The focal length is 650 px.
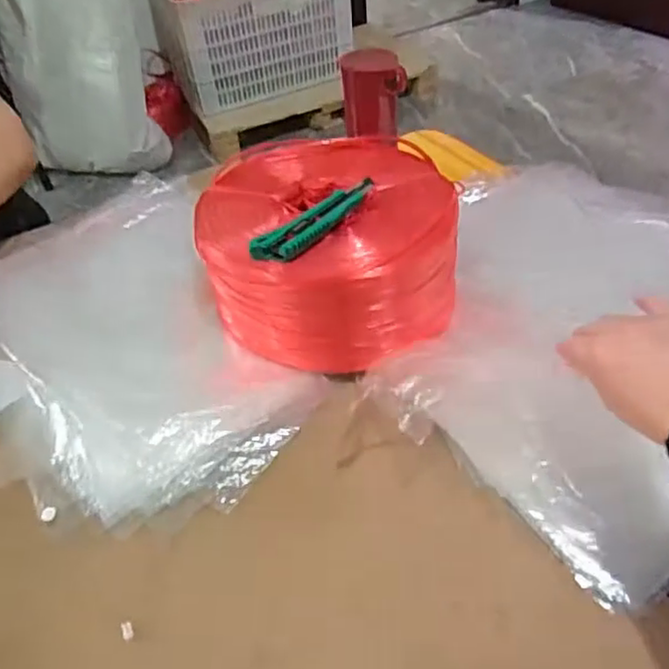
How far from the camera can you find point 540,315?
0.608 m

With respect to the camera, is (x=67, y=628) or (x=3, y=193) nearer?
(x=67, y=628)

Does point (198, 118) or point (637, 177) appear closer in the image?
point (637, 177)

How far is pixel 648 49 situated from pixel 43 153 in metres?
1.994

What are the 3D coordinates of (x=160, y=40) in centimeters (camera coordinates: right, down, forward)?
(-59.0, -99.8, 219.3)

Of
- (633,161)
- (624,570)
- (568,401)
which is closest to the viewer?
(624,570)

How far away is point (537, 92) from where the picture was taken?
7.072 ft

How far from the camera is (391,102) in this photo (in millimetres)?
761

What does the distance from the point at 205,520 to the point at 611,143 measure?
174.7cm

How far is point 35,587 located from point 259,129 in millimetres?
1916

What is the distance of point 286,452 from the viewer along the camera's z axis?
604mm

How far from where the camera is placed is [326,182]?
27.77 inches

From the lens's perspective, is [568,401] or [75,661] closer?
[75,661]

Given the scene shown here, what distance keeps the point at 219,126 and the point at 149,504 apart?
1819 millimetres

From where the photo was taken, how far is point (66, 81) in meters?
1.855

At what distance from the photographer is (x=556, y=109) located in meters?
2.107

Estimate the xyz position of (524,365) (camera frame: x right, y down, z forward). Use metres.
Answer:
(0.172, 0.028, 0.584)

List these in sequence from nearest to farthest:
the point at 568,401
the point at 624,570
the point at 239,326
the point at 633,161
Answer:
the point at 624,570 < the point at 568,401 < the point at 239,326 < the point at 633,161

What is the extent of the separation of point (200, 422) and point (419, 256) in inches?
10.22

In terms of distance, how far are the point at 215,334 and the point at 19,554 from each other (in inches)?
11.73

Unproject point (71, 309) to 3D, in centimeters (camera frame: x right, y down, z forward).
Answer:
(-27.9, -2.6, 68.4)

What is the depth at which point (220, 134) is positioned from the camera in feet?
7.195

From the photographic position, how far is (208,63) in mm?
2060
